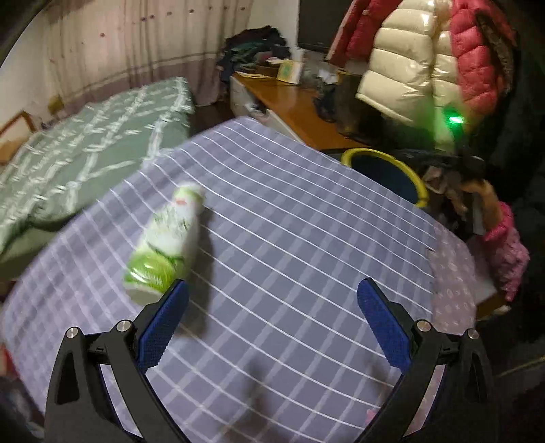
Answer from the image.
(1) Where in the image can you see the checked tablecloth?
Solution: (290, 239)
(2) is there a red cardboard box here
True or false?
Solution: False.
(3) In this picture, how far from the camera is the surface at (366, 176) (cm)?
Solution: Around 55.2 centimeters.
(4) What's the camera depth reading for the surface at (217, 141) (cm)?
Solution: Approximately 33.7 centimeters.
